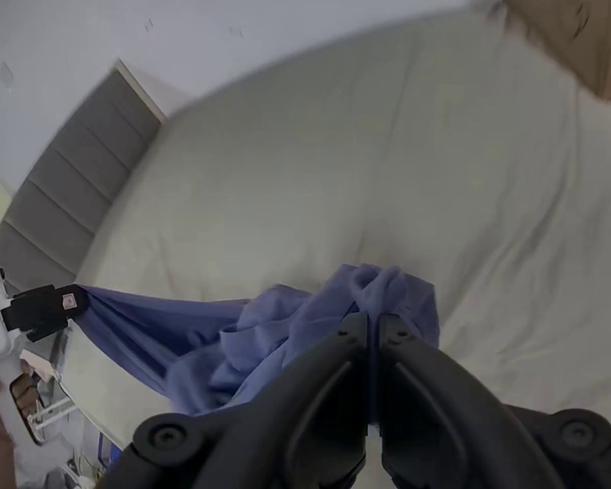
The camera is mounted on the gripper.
depth of the spot at (455, 29) - 545 mm.
depth reading for the spot at (141, 130) - 1165 mm.
the spot at (483, 66) observed depth - 428 mm.
spatial distance the spot at (430, 212) to the spot at (455, 29) - 603 mm.
the spot at (430, 212) z distance from camera - 348 mm.
sensor-to-spot at (516, 225) distance - 278 mm.
